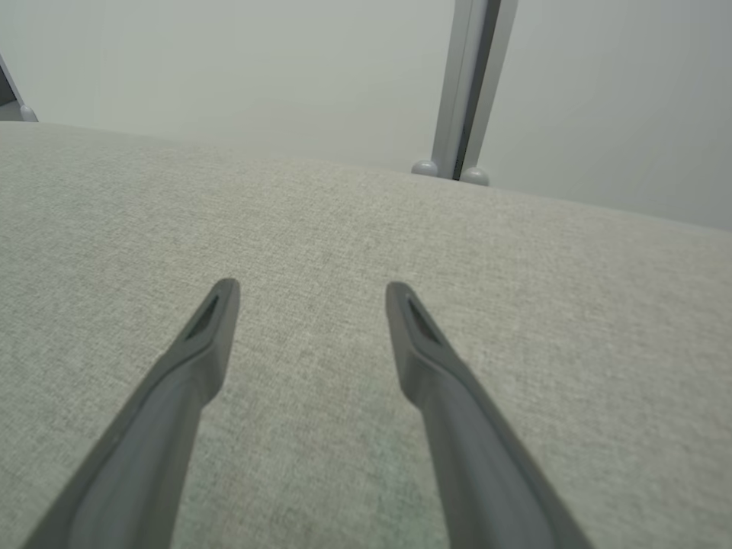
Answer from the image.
range the grey post located at (x=469, y=76) to the pale wall located at (x=212, y=69) (meters): 0.41
the pale wall located at (x=212, y=69) depth value (meters): 0.58
farther from lens, the grey post located at (x=469, y=76) or the spot at (x=230, y=62): spot at (x=230, y=62)
